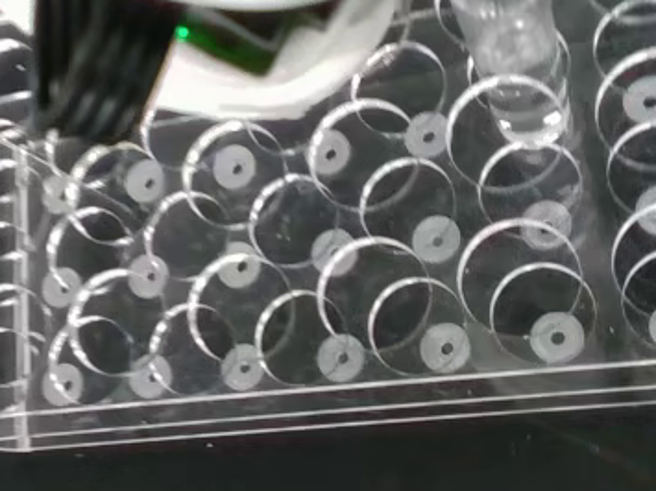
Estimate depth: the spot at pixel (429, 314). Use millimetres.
The spot at pixel (429, 314) is at a depth of 253 mm.
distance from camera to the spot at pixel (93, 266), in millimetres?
The z-distance from the camera to the spot at pixel (93, 266) is 278 mm.
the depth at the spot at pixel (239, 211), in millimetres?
Along the camera's viewing axis, the spot at pixel (239, 211) is 270 mm out.
